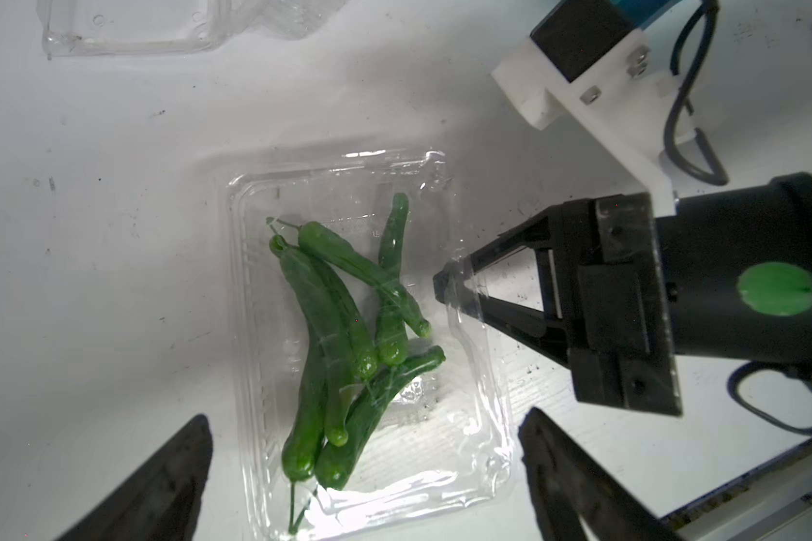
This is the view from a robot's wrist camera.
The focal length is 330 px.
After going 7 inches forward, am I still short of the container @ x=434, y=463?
no
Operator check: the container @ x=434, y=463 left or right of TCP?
right
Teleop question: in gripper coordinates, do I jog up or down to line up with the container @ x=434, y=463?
down
